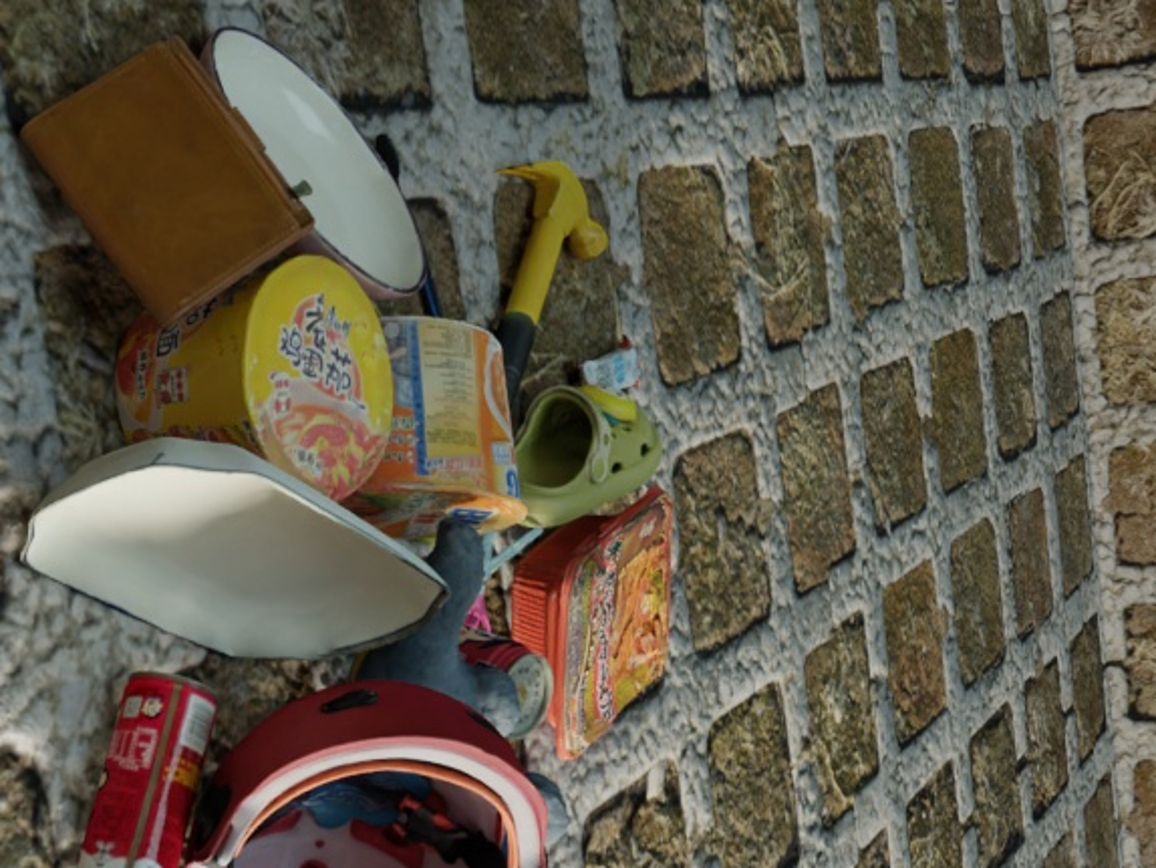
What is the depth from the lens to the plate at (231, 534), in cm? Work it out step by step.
Opposite edges: (68, 474), (408, 632)
True span parallel to the image plane ≈ 20.4 cm
Span in pixels = √((408 - 68)² + (632 - 474)²) = 375 px
Focal length ≈ 1850 px
Distance from the camera = focal length × true span / span in pixels = 1850 × 20.4 / 375 = 100.6 cm
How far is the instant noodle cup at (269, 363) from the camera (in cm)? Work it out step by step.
Opposite edges: (114, 374), (392, 374)
True span parallel to the image plane ≈ 15.8 cm
Span in pixels = 392 - 114 = 278 px
Distance from the camera = focal length × true span / span in pixels = 1850 × 15.8 / 278 = 105.1 cm
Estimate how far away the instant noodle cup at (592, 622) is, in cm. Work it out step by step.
Opposite edges: (580, 519), (580, 755)
True span parallel to the image plane ≈ 17.7 cm
Span in pixels = 755 - 519 = 236 px
Distance from the camera = focal length × true span / span in pixels = 1850 × 17.7 / 236 = 138.8 cm
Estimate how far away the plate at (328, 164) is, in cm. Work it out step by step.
Opposite edges: (244, 30), (408, 296)
True span parallel to the image plane ≈ 18.7 cm
Span in pixels = √((408 - 244)² + (296 - 30)²) = 312 px
Distance from the camera = focal length × true span / span in pixels = 1850 × 18.7 / 312 = 110.9 cm
